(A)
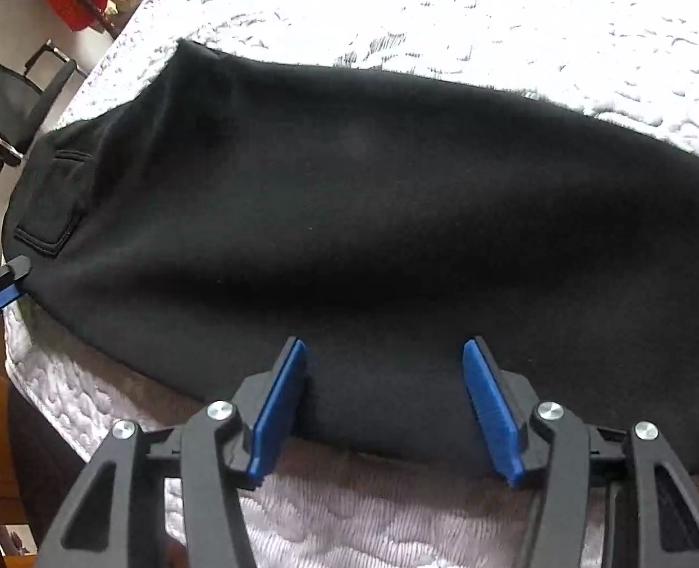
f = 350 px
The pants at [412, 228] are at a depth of five inches.
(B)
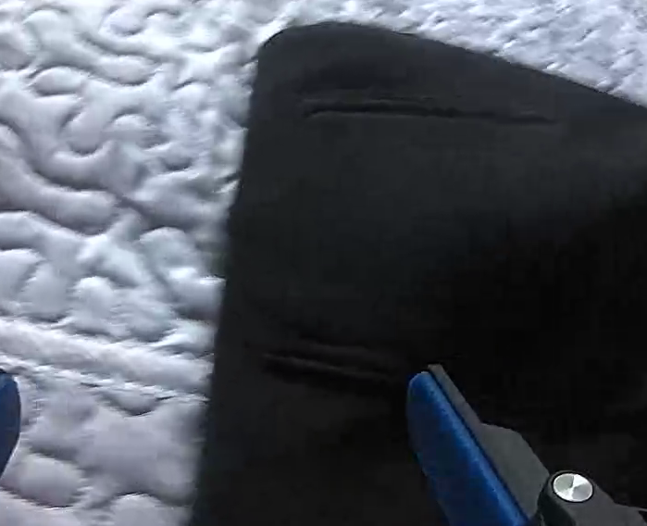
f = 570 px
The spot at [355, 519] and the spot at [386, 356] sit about two inches from each other.
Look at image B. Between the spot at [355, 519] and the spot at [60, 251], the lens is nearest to the spot at [355, 519].
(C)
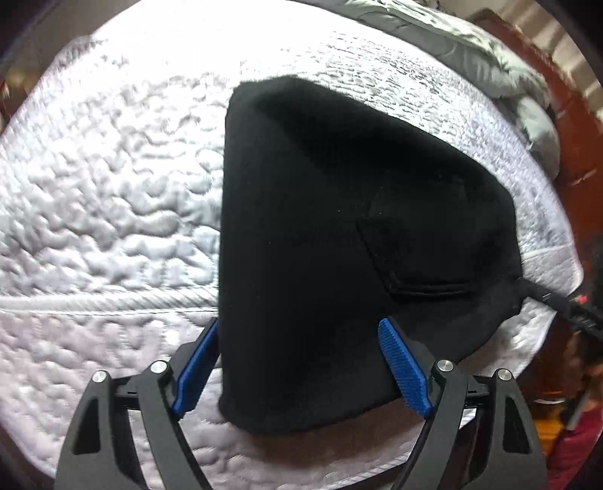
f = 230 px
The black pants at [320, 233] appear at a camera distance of five inches.
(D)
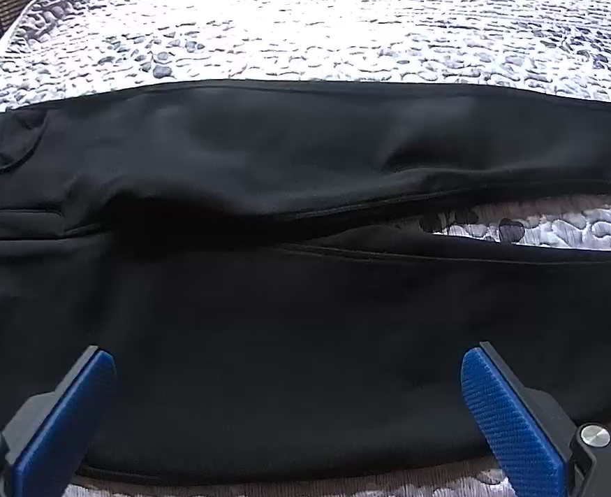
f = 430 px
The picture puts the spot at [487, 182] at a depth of thirteen inches.
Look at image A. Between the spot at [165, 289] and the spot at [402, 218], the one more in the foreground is the spot at [402, 218].
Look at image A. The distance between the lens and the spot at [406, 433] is five inches.
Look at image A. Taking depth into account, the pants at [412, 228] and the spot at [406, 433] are three inches apart.
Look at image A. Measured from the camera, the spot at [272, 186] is six inches away.
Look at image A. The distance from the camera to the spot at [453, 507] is four inches.
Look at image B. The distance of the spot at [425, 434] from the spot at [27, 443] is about five inches.
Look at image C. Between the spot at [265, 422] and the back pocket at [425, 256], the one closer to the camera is the spot at [265, 422].
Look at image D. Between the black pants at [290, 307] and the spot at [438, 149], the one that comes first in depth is the black pants at [290, 307].
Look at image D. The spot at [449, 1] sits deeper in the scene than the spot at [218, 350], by eleven inches.
